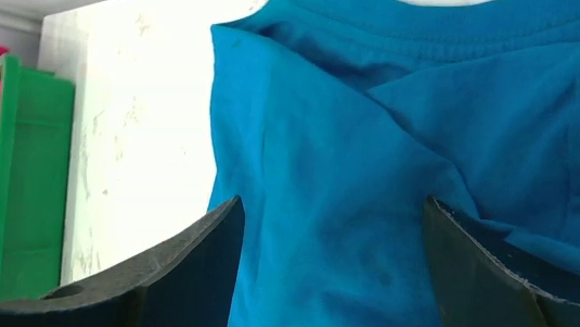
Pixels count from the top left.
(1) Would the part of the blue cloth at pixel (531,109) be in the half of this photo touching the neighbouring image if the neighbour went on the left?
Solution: no
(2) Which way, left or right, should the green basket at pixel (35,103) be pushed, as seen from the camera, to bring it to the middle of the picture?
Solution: right
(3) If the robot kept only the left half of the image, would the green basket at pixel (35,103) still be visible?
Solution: yes
